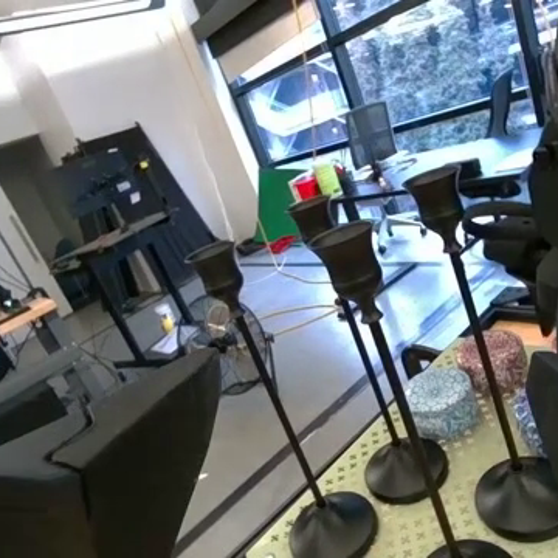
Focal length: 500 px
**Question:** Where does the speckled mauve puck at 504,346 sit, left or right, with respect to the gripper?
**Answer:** To reach the speckled mauve puck at 504,346, the hand has to go right.

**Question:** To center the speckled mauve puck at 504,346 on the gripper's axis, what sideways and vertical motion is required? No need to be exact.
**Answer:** In the tool frame, pointing the fingers straight at the speckled mauve puck at 504,346 calls for a shift of 152 millimetres right and 155 millimetres down.

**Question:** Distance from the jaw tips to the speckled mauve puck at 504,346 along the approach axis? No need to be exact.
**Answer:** Depth-wise, along the approach, the speckled mauve puck at 504,346 lies in front of the fingers by 315 millimetres.

